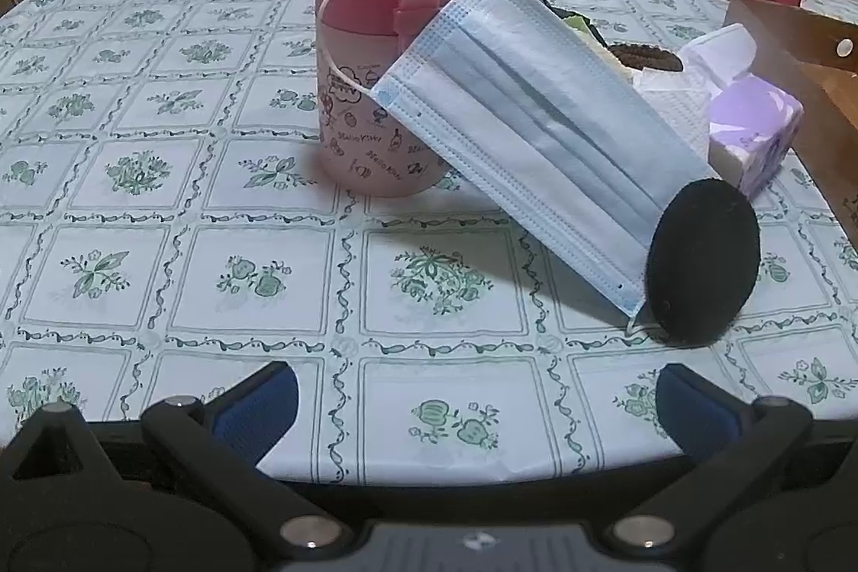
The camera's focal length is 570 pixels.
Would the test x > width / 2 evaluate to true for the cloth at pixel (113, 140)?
No

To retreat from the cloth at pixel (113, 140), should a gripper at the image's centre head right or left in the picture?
Right

